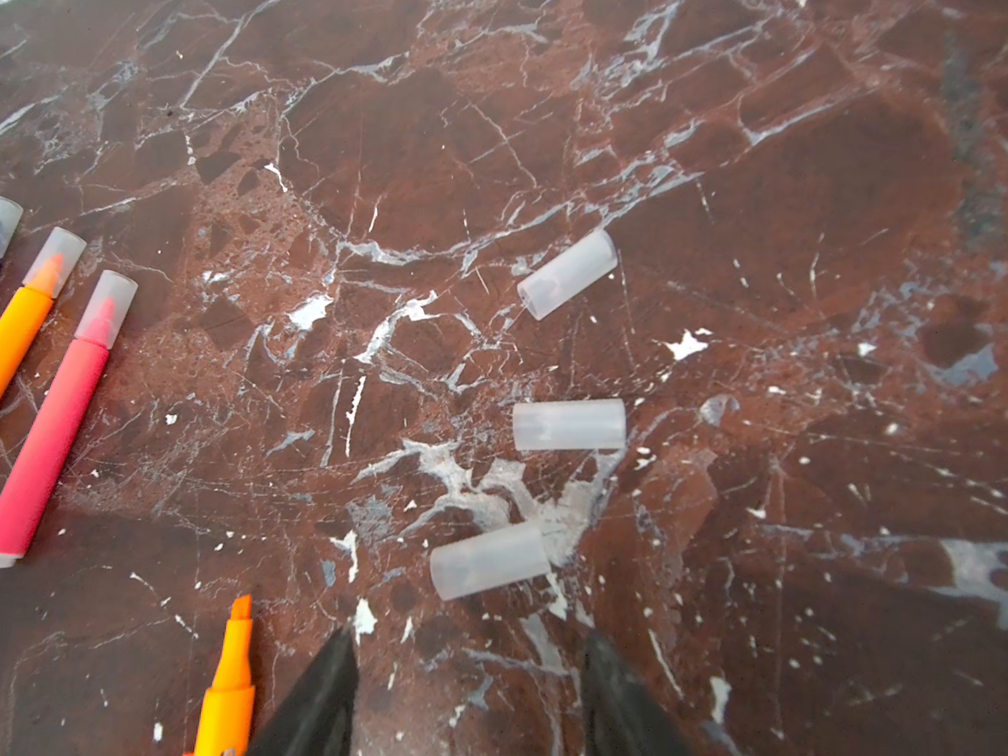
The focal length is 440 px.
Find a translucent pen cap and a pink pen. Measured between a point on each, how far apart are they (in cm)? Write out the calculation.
Translucent pen cap: pixel (115, 291), depth ≈ 22.8 cm
Pink pen: pixel (35, 472), depth ≈ 19.9 cm
Gap across the image ≈ 8.3 cm
Depth gap = 22.8 - 19.9 = 2.9 cm
Straight-line distance = sqrt(gap across the image^2 + depth gap^2) = sqrt(8.3^2 + 2.9^2) = 8.8 cm
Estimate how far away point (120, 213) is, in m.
0.27
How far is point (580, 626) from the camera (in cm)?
13.5
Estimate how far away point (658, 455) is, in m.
0.15
